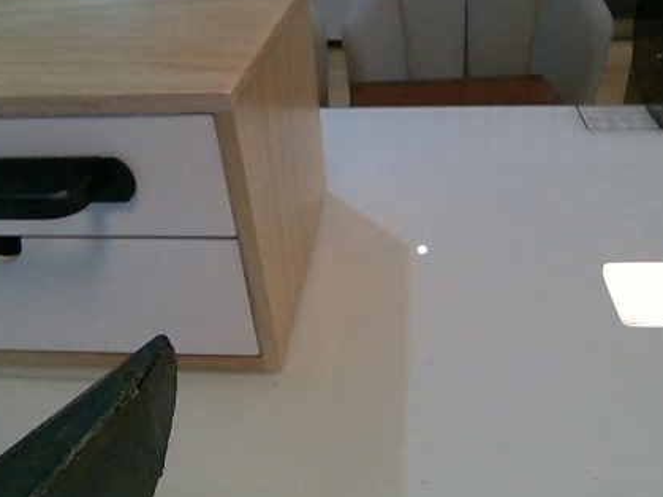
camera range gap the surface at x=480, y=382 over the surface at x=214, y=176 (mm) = 88
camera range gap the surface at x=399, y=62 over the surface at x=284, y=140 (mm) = 708
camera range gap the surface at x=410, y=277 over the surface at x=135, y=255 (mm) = 148
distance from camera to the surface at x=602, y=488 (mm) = 375
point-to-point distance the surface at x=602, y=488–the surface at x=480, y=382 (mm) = 106
